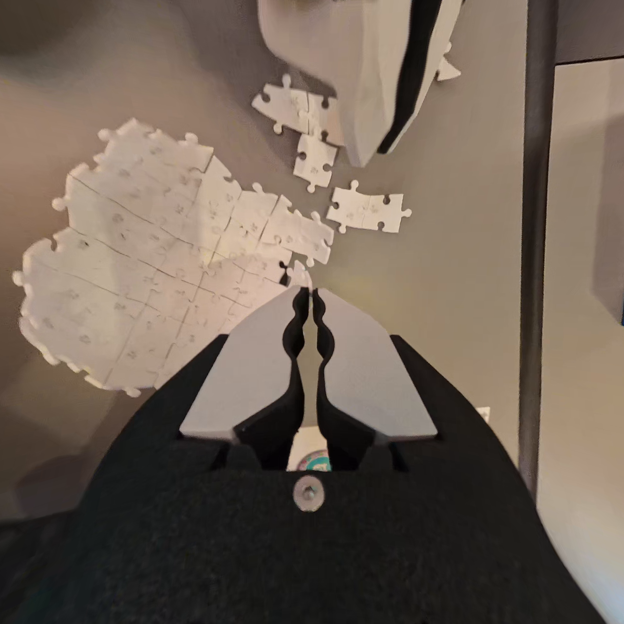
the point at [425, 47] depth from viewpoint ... 10.6 cm
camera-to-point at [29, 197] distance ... 17.2 cm
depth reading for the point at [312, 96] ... 18.1 cm
